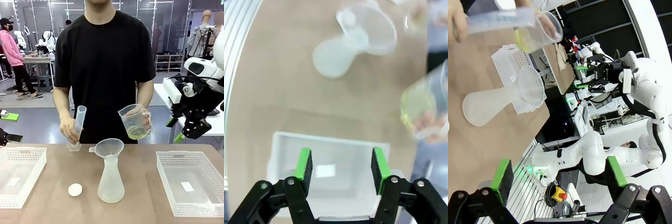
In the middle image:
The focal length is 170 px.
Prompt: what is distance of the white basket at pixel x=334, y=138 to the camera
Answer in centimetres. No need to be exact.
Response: Approx. 46 cm.

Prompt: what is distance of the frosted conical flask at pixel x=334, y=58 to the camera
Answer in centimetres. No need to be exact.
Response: Approx. 44 cm.

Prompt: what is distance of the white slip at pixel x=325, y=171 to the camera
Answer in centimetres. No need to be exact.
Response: Approx. 45 cm.

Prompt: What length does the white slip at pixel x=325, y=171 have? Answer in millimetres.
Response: Approx. 57 mm.

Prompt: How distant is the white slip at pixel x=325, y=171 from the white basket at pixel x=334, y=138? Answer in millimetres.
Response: Approx. 96 mm.

